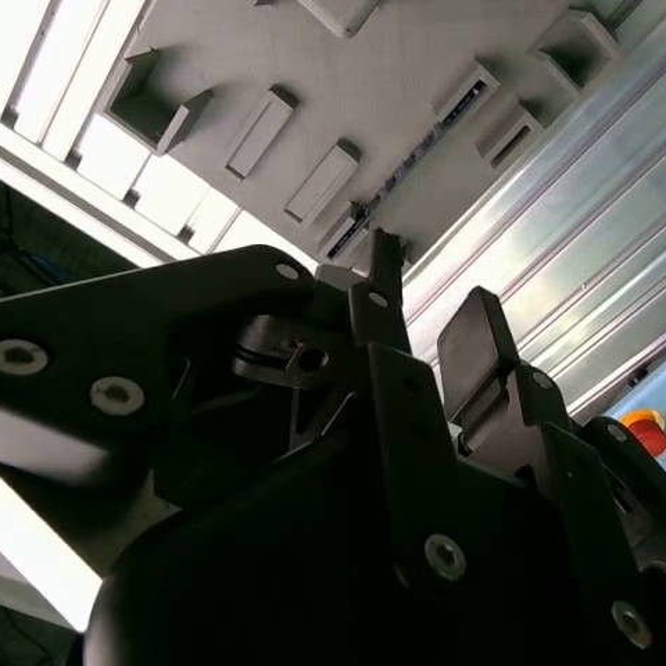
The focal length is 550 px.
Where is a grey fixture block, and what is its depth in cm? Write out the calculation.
Location: (275, 107)
Edges: (231, 171), (285, 94)
Span in the image = √((285 − 231)² + (171 − 94)²) = 94 px
Actual span ≈ 5.7 cm
Distance = focal length × actual span ÷ span in the image = 550 × 5.7 ÷ 94 = 33.4 cm
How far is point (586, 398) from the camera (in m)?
0.44
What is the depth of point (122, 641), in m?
0.05
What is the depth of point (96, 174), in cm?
34.8
